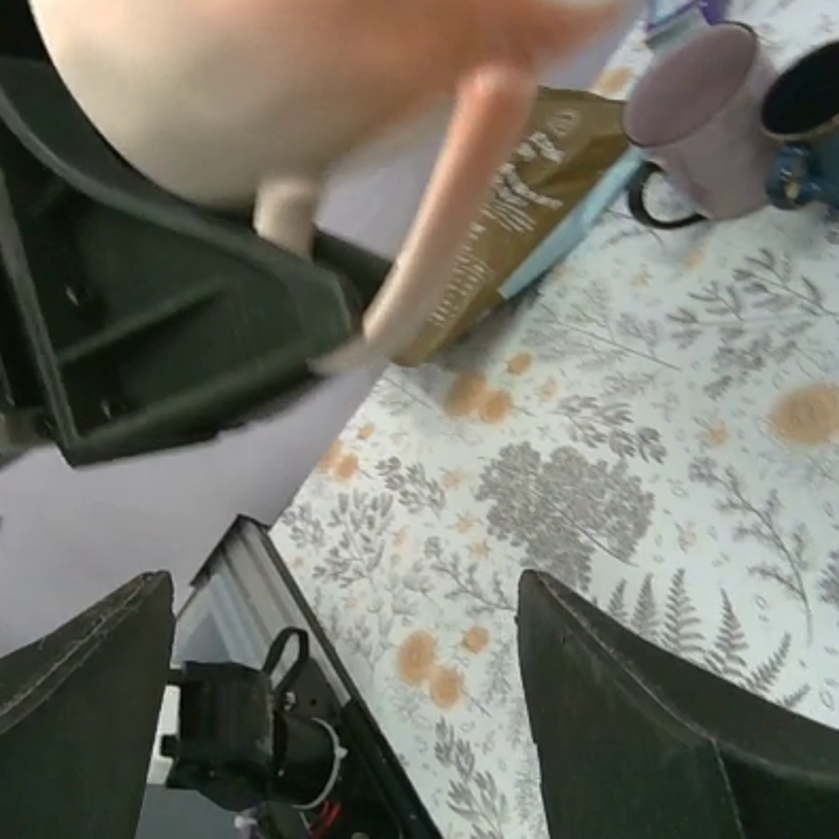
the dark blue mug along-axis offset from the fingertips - 342 millimetres
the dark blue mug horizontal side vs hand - Right
